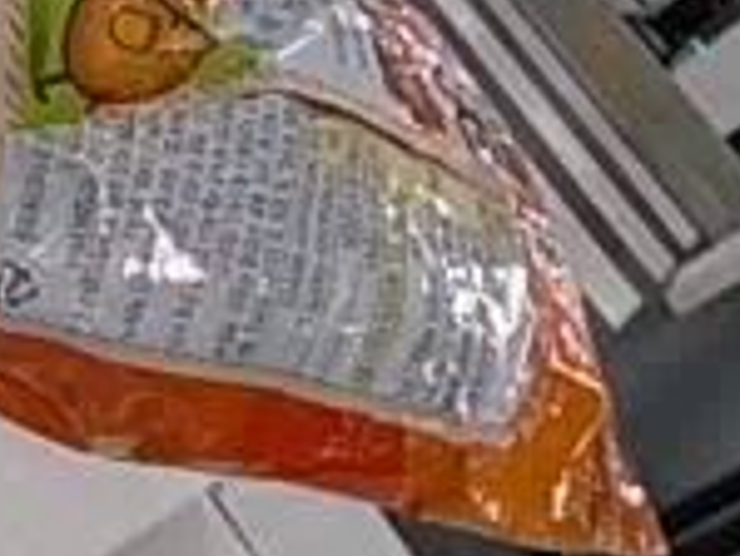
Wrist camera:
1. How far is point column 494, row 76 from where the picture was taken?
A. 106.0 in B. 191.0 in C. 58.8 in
B.
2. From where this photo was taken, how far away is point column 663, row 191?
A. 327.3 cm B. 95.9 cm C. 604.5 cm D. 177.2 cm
C.
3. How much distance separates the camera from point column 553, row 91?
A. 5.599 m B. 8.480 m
A.
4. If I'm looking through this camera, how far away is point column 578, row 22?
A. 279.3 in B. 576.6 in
A.
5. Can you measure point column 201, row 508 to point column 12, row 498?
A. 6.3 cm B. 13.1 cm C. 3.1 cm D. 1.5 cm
B.
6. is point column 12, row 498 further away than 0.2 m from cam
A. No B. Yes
B.
